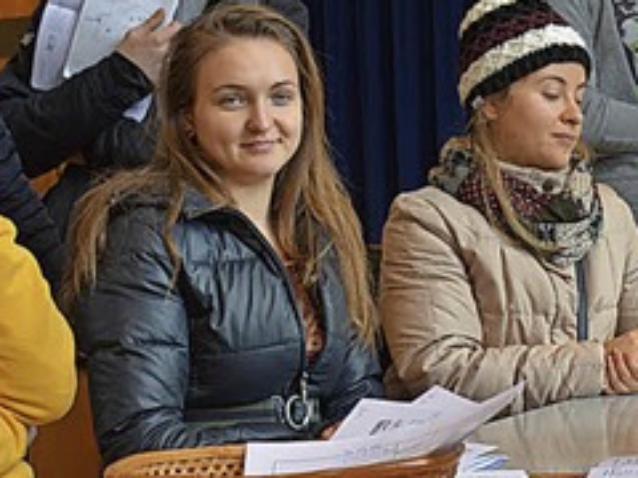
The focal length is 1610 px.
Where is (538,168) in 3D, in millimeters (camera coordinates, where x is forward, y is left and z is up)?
(2643, -361, 116)

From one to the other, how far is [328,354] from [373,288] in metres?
0.40

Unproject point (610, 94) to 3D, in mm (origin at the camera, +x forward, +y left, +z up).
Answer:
(3064, -559, 278)

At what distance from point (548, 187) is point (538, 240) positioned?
10cm

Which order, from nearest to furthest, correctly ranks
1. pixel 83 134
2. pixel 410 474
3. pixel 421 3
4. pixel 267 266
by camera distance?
pixel 410 474 < pixel 267 266 < pixel 83 134 < pixel 421 3

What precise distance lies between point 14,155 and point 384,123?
15.6ft

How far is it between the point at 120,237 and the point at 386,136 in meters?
5.17

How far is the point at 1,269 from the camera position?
5.99ft

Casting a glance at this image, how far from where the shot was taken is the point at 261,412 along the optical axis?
2250 millimetres

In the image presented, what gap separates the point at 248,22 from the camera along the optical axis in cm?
248

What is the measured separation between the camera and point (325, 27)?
7.43 meters

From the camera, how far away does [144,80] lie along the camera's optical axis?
2820 millimetres

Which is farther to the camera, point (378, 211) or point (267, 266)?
point (378, 211)

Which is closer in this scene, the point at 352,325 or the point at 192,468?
the point at 192,468

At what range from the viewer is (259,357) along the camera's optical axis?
88.5 inches

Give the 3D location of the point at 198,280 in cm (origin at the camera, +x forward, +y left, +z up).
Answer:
(222, 16, -5)

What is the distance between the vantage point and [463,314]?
2.46 meters

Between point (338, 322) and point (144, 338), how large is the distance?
1.10 feet

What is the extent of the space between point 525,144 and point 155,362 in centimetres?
80

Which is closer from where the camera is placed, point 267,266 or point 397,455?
point 397,455

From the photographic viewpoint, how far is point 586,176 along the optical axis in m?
2.61

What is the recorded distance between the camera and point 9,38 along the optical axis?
25.5ft

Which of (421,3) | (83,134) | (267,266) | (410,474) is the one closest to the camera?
(410,474)
